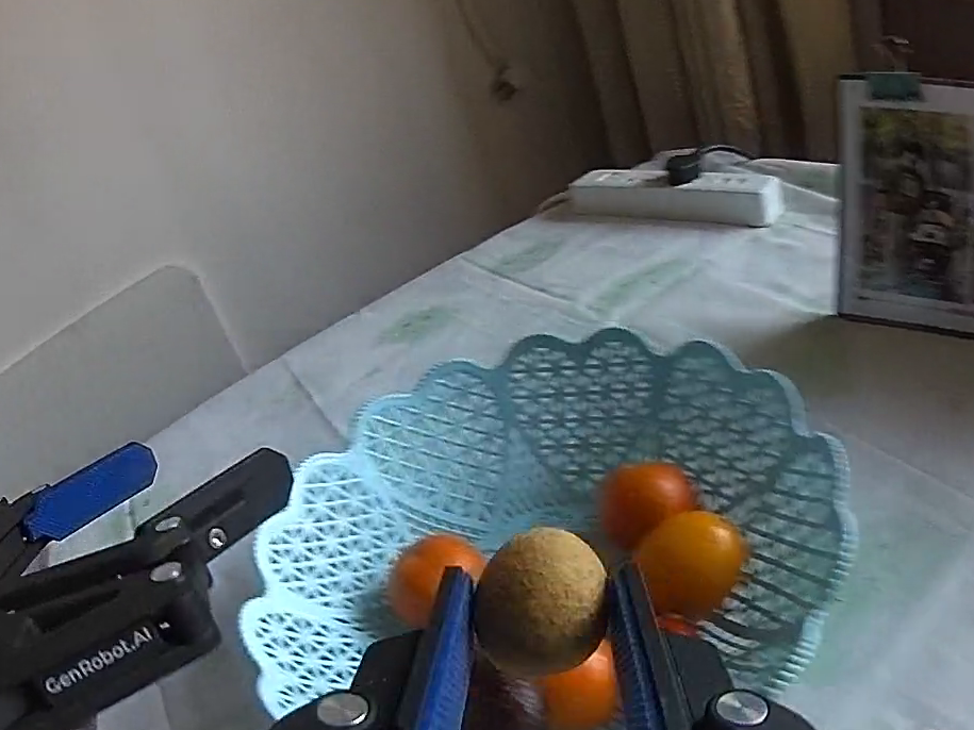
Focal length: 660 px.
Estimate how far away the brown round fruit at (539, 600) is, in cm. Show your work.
Real size ≈ 2.8 cm
Edge pixels: (538, 677), (541, 528)
Size in pixels = √((541 - 538)² + (677 - 528)²) = 149 px
Distance = focal length × real size / size in pixels = 660 × 2.8 / 149 = 12.4 cm
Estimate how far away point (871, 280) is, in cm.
33.8
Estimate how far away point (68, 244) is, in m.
0.58
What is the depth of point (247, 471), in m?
0.17
